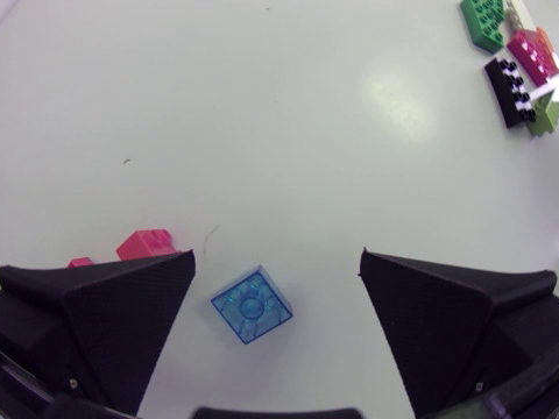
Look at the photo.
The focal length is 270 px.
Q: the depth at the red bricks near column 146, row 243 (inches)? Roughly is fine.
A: 5 in from the camera.
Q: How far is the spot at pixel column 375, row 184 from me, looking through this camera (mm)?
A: It's roughly 156 mm from the lens.
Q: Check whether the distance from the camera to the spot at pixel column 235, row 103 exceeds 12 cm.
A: Yes
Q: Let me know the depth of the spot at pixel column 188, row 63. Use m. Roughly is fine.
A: It's roughly 0.16 m from the lens.
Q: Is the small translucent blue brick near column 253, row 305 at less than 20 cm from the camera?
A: Yes
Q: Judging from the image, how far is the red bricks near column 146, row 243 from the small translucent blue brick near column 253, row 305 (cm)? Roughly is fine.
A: ~6 cm
